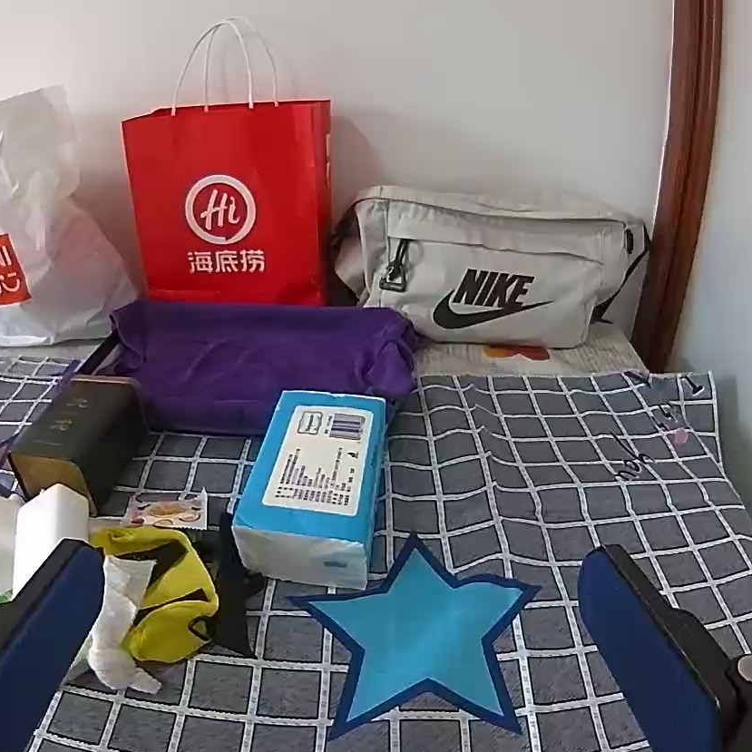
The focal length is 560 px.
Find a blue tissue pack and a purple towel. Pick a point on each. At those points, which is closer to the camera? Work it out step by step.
Blue tissue pack: pixel (307, 502), depth ~ 36.7 cm
Purple towel: pixel (211, 367), depth ~ 60.8 cm
Depths: 36.7 < 60.8
Closer to the camera: blue tissue pack
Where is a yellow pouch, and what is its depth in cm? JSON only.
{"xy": [171, 625], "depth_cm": 30.8}
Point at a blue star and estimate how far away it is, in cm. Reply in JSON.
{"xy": [423, 629], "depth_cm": 33.9}
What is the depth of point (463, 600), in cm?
35.2
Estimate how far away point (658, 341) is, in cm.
76.1
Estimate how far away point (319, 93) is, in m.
0.652
